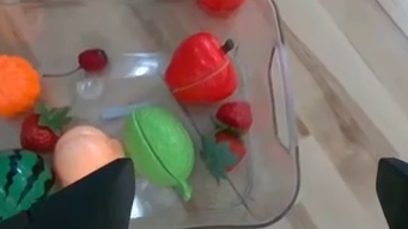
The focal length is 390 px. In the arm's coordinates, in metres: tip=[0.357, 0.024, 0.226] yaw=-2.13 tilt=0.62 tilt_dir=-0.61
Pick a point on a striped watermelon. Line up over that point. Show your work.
Striped watermelon: pixel (3, 187)
Where the gripper would land: (230, 201)
Gap right in the image ≈ -0.159 m
Gap up in the image ≈ 0.005 m
Image right, in the arm's axes = (cos(yaw), sin(yaw)) = (cos(-2.13), sin(-2.13)) = (-0.531, -0.848)
Image up, in the arm's axes = (-sin(yaw), cos(yaw)) = (0.848, -0.531)
Move = gap right · image right + gap up · image up = -0.159 · (-0.531, -0.848) + 0.005 · (0.848, -0.531) = (0.089, 0.132) m
Target = tip + move = (0.357, 0.024) + (0.089, 0.132) = (0.446, 0.156) m
Distance to move = √(0.089² + 0.132²) = 0.159 m
Already lined up (within 0.02 m)? 0.159 ≥ 0.02, so no
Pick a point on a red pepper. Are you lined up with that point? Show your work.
Red pepper: pixel (202, 68)
Where the gripper would land: (230, 201)
Gap right in the image ≈ -0.025 m
Gap up in the image ≈ 0.101 m
Image right, in the arm's axes = (cos(yaw), sin(yaw)) = (cos(-2.13), sin(-2.13)) = (-0.531, -0.848)
Image up, in the arm's axes = (-sin(yaw), cos(yaw)) = (0.848, -0.531)
Move = gap right · image right + gap up · image up = -0.025 · (-0.531, -0.848) + 0.101 · (0.848, -0.531) = (0.099, -0.032) m
Target = tip + move = (0.357, 0.024) + (0.099, -0.032) = (0.456, -0.008) m
Distance to move = √(0.099² + (-0.032)²) = 0.104 m
Lined up (within 0.02 m)? 0.104 ≥ 0.02, so no
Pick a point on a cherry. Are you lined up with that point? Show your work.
Cherry: pixel (95, 60)
Where the gripper would land: (230, 201)
Gap right in the image ≈ -0.120 m
Gap up in the image ≈ 0.118 m
Image right, in the arm's axes = (cos(yaw), sin(yaw)) = (cos(-2.13), sin(-2.13)) = (-0.531, -0.848)
Image up, in the arm's axes = (-sin(yaw), cos(yaw)) = (0.848, -0.531)
Move = gap right · image right + gap up · image up = -0.120 · (-0.531, -0.848) + 0.118 · (0.848, -0.531) = (0.164, 0.039) m
Target = tip + move = (0.357, 0.024) + (0.164, 0.039) = (0.521, 0.063) m
Distance to move = √(0.164² + 0.039²) = 0.169 m
Lined up (within 0.02 m)? 0.169 ≥ 0.02, so no
